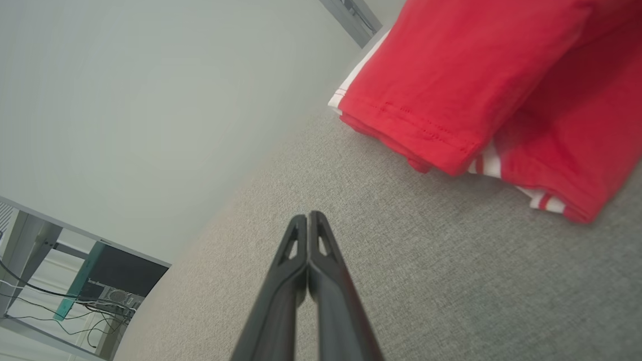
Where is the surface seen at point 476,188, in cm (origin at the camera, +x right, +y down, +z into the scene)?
(9.1, 0.5, 16.9)

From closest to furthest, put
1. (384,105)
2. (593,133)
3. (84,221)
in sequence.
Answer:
(593,133) → (384,105) → (84,221)

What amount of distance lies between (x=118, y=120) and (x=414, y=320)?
30.45 inches

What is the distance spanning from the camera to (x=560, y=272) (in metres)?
0.123

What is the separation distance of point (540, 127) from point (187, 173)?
0.802 m

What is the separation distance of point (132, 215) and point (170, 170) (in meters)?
0.201

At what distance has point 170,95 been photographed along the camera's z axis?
66.2 centimetres

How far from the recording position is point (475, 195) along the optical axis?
166mm

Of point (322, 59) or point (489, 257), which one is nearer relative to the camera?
point (489, 257)

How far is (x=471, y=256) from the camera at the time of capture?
152mm

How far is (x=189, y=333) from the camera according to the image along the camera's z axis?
34.3 centimetres

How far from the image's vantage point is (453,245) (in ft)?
0.528

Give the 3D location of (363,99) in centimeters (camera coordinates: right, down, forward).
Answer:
(3.2, -6.2, 21.7)

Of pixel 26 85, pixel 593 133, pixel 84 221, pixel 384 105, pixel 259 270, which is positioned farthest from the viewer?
pixel 84 221

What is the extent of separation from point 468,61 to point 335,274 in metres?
0.132

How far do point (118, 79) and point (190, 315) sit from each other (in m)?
0.556

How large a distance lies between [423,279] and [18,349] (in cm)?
227.4

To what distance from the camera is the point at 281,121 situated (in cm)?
76.0

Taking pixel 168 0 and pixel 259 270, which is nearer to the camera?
pixel 259 270

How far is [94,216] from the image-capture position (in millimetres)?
761

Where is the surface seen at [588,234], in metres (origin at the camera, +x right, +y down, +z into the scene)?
(0.116, 0.023, 0.122)

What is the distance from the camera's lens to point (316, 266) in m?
0.079
